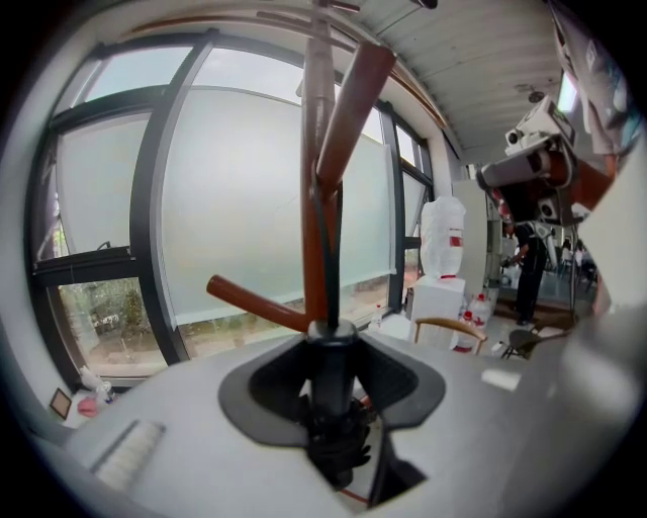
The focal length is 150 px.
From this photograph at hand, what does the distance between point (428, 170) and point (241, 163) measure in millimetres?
2317

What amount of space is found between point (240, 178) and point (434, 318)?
50.04 inches

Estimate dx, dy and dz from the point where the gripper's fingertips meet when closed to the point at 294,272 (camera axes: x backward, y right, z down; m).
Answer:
(-0.780, -0.196, 0.031)

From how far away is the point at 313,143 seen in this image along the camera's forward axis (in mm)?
116

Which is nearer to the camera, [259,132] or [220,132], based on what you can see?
[220,132]

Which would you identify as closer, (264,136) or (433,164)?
(264,136)

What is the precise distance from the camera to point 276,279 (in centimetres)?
83.2

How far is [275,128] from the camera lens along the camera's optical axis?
0.717 metres

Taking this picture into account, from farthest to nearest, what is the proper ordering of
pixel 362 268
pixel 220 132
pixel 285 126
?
pixel 362 268
pixel 285 126
pixel 220 132

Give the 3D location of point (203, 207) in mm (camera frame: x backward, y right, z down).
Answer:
(-594, -587, -242)

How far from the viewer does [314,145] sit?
0.380 feet

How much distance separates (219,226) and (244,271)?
0.259 meters

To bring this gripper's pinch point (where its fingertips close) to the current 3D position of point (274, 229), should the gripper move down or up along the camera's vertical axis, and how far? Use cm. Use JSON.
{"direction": "up", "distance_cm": 21.4}

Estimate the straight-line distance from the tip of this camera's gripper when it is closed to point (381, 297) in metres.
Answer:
1.531

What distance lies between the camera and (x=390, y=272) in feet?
4.553

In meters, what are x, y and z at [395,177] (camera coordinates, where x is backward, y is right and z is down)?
(-1.274, 0.657, -0.769)

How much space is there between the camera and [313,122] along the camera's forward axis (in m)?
0.113

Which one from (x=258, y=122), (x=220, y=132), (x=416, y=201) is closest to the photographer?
(x=220, y=132)

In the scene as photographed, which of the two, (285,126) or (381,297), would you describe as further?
(381,297)

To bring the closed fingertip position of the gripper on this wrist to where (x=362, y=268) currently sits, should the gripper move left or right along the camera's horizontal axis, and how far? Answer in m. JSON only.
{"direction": "right", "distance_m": 0.281}

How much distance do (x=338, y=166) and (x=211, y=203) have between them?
0.789 m

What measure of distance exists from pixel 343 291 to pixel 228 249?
865mm

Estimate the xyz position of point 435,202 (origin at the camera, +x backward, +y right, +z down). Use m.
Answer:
(-0.751, 0.634, -0.325)

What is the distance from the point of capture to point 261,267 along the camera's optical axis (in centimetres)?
78.0

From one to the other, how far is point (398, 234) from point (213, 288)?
4.839 feet

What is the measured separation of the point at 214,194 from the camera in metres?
0.614

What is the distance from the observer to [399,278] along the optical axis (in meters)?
1.372
